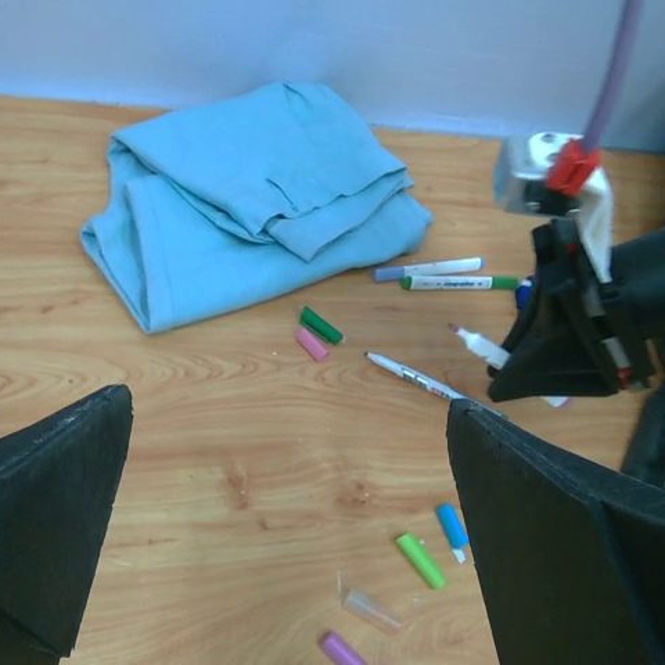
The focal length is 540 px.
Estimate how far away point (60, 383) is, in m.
0.41
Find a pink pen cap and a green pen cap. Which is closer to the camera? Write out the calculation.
Pink pen cap: at (311, 342), depth ≈ 45.6 cm
Green pen cap: at (409, 543), depth ≈ 37.9 cm
Comparison: 37.9 < 45.6
Closer to the camera: green pen cap
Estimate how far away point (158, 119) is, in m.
0.53
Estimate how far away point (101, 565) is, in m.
0.35
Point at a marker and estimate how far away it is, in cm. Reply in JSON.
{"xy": [455, 266], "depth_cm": 53.1}
